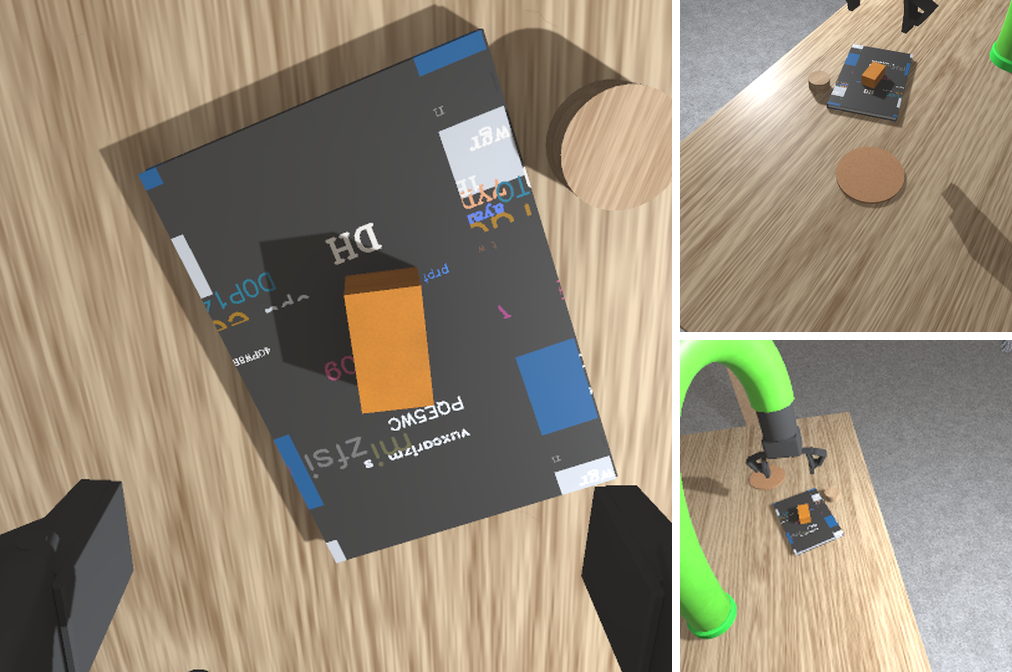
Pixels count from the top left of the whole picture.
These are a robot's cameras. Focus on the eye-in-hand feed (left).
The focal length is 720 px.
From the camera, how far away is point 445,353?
0.27 m

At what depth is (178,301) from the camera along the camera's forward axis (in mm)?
273

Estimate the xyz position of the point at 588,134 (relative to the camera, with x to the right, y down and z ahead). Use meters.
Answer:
(0.079, -0.063, 0.223)

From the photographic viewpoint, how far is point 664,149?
224mm

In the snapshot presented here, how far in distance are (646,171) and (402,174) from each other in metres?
0.08

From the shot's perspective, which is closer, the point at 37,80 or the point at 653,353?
the point at 37,80

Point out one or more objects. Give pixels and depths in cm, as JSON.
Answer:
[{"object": "block", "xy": [389, 340], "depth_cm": 24.3}, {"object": "cylinder", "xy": [617, 143], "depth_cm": 22.4}, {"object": "book", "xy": [377, 208], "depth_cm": 24.6}]

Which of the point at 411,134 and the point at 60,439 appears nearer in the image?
the point at 411,134

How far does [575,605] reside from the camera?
32.5cm

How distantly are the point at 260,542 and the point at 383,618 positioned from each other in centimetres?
6.9

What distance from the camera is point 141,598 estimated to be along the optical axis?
1.089 ft

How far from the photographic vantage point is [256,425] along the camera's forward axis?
29.3 centimetres

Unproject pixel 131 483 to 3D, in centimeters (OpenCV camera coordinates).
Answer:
(-8.7, 6.3, 30.7)

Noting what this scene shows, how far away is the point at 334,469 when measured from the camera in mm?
289

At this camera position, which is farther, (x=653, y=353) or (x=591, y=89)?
(x=653, y=353)

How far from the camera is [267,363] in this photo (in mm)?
271

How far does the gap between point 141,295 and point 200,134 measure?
65 mm

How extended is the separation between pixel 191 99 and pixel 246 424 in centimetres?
12.7
